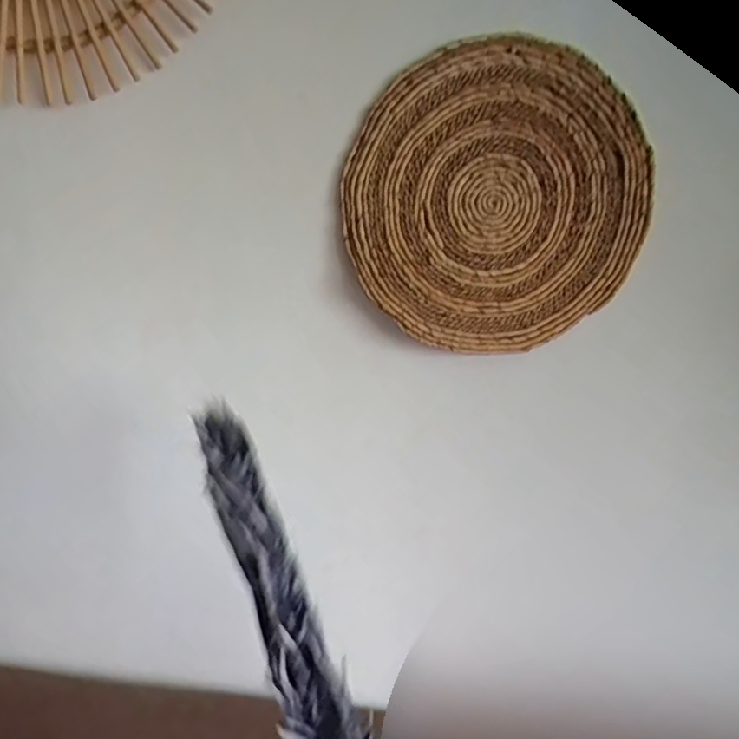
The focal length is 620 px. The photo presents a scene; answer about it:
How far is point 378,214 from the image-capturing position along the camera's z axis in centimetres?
76.5

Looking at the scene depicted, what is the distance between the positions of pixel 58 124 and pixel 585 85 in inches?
25.33

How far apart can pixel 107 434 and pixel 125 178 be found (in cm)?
35.0

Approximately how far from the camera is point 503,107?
72.9cm

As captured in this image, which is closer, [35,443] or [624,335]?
[624,335]

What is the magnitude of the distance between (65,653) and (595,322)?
899 mm

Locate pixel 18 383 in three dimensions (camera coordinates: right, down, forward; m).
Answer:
(-0.485, 0.020, 0.854)

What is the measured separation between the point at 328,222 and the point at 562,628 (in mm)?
828

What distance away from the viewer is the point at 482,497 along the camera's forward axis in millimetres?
944

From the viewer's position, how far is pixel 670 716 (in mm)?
1088

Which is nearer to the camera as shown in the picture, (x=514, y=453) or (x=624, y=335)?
(x=624, y=335)

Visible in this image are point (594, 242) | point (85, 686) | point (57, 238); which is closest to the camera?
point (594, 242)

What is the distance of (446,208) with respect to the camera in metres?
0.750

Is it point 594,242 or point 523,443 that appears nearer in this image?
point 594,242

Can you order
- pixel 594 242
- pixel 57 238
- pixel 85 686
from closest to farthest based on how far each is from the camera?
pixel 594 242, pixel 57 238, pixel 85 686

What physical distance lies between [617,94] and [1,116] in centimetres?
75.1

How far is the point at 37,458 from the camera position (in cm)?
87.7

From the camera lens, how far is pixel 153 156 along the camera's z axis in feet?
2.575

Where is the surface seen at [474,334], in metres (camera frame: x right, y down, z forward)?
(0.130, -0.043, 0.762)

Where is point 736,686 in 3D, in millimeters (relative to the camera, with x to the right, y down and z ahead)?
(602, 519, 1013)

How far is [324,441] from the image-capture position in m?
0.914

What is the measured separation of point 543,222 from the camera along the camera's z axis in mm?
744

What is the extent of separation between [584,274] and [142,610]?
77.8cm
